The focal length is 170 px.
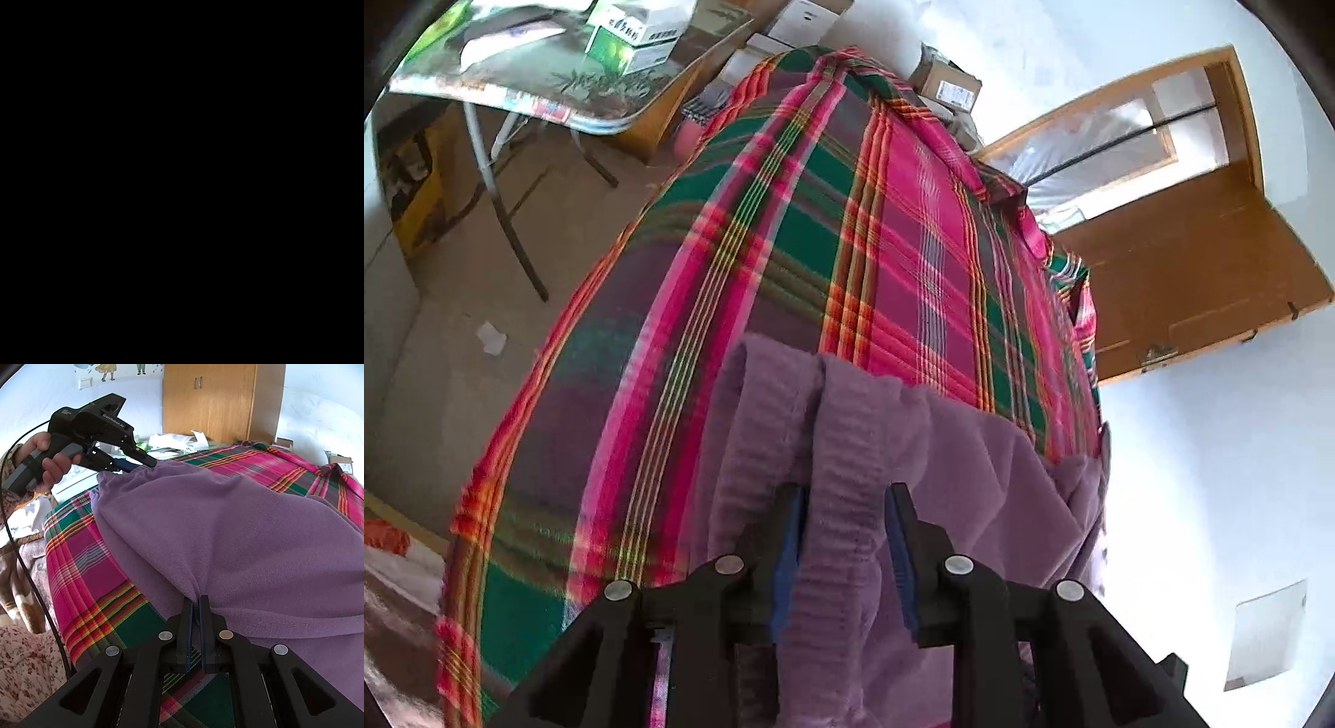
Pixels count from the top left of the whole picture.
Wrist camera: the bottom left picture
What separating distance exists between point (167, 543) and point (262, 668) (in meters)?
0.12

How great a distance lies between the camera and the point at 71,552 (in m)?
0.18

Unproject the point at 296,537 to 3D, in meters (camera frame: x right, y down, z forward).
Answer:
(0.102, -0.009, 0.130)

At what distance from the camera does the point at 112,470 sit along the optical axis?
259mm

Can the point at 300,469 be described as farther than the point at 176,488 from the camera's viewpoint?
Yes

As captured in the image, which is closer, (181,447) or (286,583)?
(286,583)

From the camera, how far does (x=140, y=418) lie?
1117 millimetres

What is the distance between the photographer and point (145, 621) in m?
0.12

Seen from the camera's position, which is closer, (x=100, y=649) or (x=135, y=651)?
(x=135, y=651)

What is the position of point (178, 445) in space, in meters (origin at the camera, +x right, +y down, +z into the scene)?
(-0.031, -0.538, 0.814)

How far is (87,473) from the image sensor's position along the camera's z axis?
0.71m

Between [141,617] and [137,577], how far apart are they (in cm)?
3.7

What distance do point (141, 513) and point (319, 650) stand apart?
214mm

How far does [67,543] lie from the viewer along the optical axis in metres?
0.19

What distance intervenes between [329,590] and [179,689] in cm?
14.8

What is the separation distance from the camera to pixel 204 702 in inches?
2.99

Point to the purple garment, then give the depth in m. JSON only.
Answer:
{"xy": [254, 537], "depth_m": 0.144}

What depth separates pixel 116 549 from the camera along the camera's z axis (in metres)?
0.17
